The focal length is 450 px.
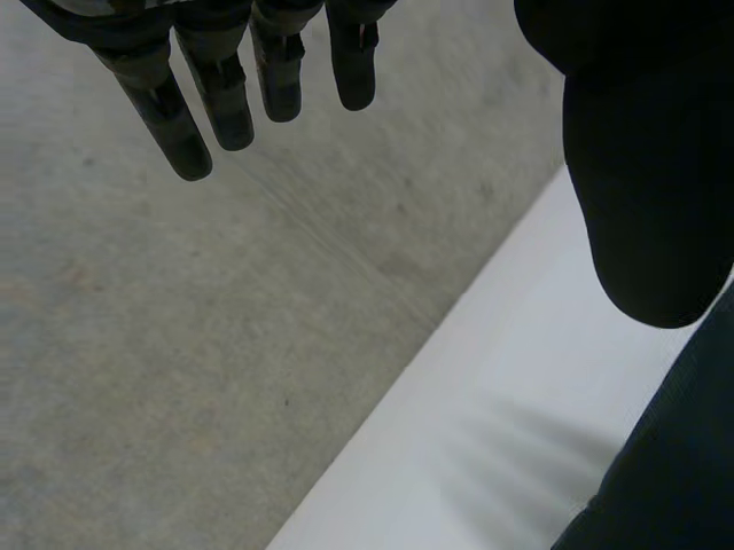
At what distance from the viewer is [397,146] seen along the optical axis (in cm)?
65.9

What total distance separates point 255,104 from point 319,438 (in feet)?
1.52

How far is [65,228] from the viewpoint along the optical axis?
550 mm

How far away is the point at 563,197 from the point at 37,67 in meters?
0.70

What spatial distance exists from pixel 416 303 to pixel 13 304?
0.51 meters

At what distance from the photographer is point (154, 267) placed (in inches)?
22.55

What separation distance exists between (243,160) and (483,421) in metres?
0.44

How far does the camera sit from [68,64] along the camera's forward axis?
560 mm

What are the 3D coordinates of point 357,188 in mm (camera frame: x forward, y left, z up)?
(642, 15, 129)

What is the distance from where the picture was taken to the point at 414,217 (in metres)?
0.66

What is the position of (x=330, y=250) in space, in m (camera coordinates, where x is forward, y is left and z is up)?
(0.630, 0.052, 0.040)

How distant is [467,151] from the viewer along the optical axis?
686mm

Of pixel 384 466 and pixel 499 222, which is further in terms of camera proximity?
pixel 499 222

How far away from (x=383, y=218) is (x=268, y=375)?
270 millimetres

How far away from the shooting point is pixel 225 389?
587mm

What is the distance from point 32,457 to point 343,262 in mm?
446

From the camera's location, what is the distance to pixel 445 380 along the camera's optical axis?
20.31 inches

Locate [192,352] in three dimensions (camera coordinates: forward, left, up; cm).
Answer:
(57.9, 22.7, -9.5)

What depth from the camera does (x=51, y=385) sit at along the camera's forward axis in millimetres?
538
